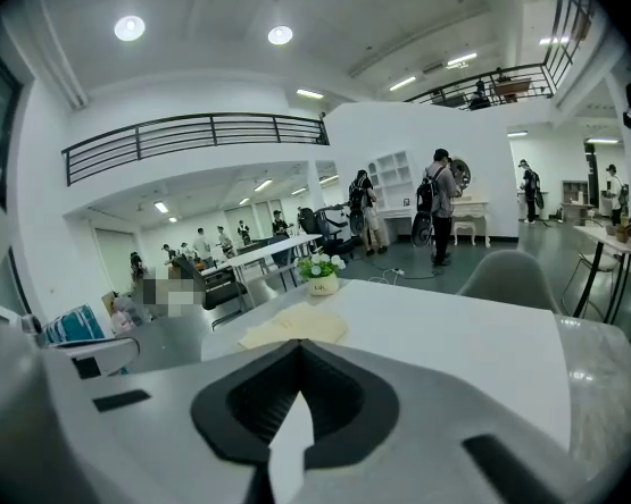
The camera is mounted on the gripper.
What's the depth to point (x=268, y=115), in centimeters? around 348.5 centimeters
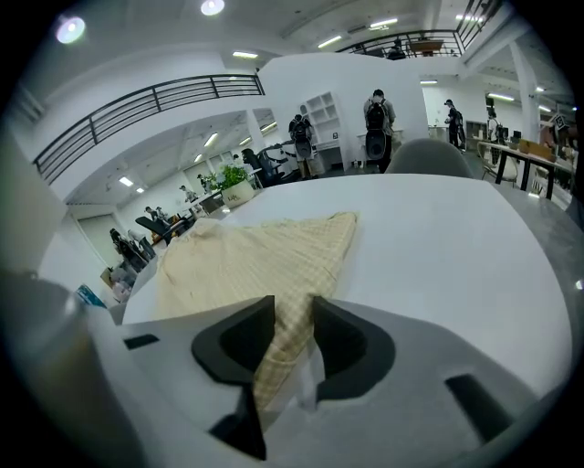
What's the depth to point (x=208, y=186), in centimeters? around 47.0 centimeters
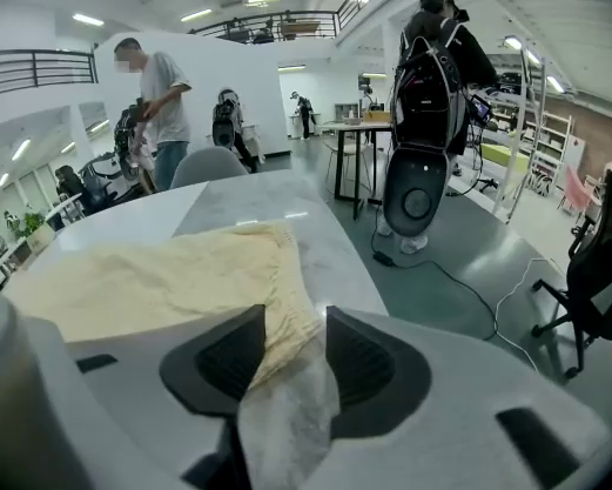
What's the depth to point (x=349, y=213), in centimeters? around 160.9 centimeters
